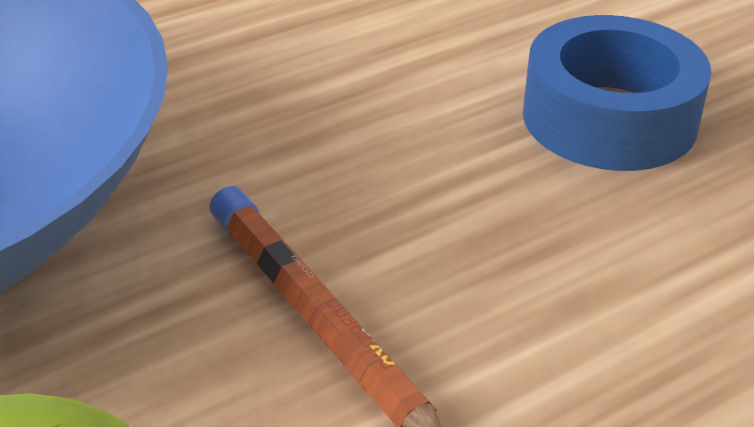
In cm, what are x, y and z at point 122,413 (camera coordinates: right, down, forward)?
(-5.3, 4.1, 24.4)

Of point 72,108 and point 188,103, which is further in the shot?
point 188,103

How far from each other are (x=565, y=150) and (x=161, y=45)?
0.109 m

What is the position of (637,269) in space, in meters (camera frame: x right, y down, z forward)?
(0.062, 0.013, 0.281)

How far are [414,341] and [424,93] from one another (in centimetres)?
9.9

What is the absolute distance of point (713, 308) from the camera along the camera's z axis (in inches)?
10.66

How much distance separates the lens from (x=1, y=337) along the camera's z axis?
0.260m

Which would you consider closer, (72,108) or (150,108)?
(150,108)

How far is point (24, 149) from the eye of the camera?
305mm

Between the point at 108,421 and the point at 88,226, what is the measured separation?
11.9 centimetres

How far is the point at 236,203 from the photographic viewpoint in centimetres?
28.3

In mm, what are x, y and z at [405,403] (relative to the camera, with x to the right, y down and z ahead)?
(6, 38, 235)

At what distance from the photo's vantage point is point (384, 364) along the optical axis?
0.243m

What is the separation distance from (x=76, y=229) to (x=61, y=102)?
0.072m

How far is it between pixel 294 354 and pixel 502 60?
0.134 metres

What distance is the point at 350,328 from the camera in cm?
25.1

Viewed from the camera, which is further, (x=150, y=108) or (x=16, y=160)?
(x=16, y=160)

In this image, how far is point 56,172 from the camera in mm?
294

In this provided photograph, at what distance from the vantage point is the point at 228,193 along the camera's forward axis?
28.5 cm

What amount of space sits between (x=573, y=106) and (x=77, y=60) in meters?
0.129

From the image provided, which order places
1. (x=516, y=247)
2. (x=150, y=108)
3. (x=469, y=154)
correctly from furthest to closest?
(x=469, y=154), (x=516, y=247), (x=150, y=108)

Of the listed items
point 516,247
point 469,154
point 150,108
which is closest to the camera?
point 150,108

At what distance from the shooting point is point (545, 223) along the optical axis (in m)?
0.293
